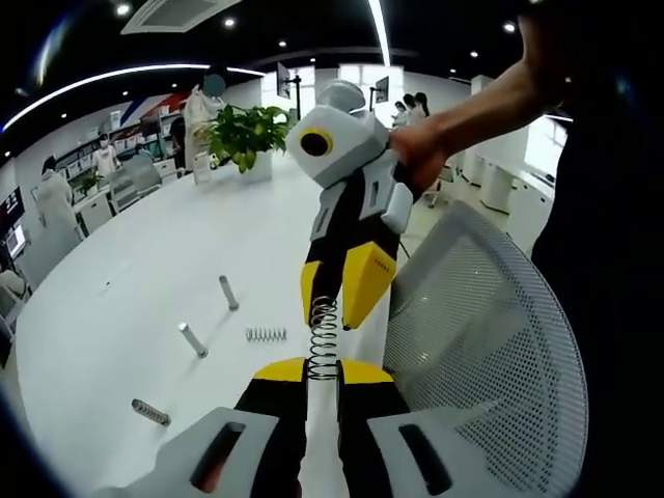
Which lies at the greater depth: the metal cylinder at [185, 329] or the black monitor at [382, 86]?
The black monitor
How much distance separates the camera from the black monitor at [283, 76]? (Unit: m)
About 1.538 m
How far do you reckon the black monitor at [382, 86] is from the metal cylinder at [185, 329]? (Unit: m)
About 3.066 m
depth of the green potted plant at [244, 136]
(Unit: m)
About 0.646 m
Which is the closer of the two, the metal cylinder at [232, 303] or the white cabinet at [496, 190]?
The metal cylinder
